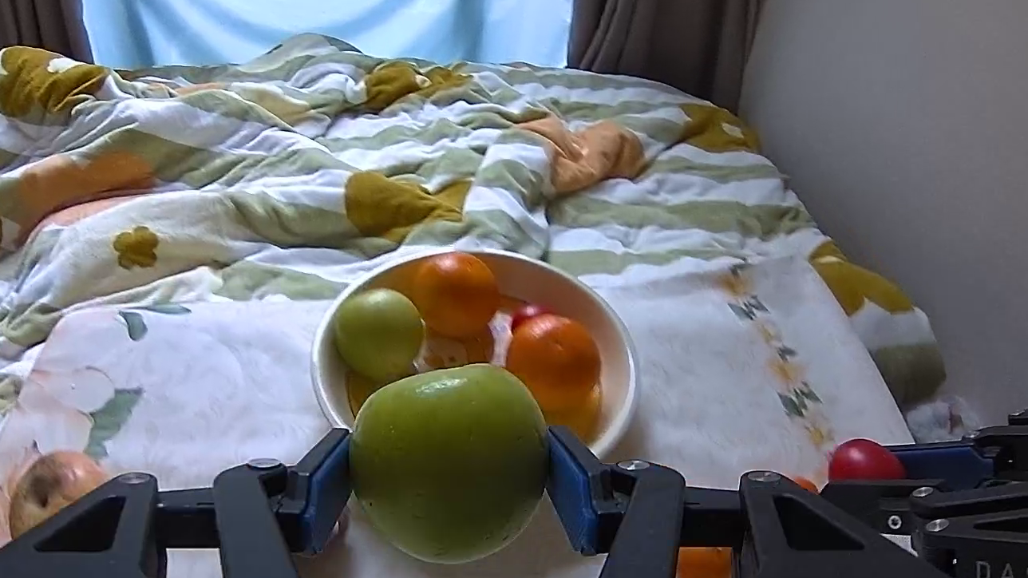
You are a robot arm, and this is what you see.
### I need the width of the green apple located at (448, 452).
Approximately 4.4 centimetres

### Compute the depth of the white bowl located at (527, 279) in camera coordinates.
Approximately 42.3 centimetres

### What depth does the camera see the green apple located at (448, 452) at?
Approximately 12.0 centimetres

